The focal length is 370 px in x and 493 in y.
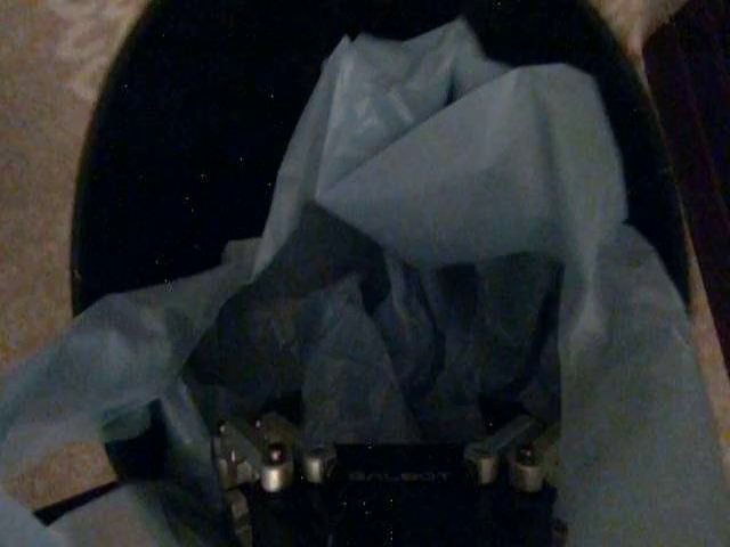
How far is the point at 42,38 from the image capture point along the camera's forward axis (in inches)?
16.30

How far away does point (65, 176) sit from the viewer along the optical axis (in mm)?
414

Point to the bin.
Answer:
[126, 170]

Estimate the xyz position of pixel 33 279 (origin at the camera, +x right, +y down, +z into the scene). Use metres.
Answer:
(-0.369, -0.001, 0.405)

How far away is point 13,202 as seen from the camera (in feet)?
1.343

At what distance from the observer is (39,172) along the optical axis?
0.413 m

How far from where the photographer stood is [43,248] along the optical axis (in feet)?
1.342

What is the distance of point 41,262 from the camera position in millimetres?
408

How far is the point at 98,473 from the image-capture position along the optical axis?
1.236 ft

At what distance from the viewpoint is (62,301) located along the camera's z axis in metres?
0.405

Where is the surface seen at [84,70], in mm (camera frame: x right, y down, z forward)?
(-323, -180, 419)

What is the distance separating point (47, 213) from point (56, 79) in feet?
0.378
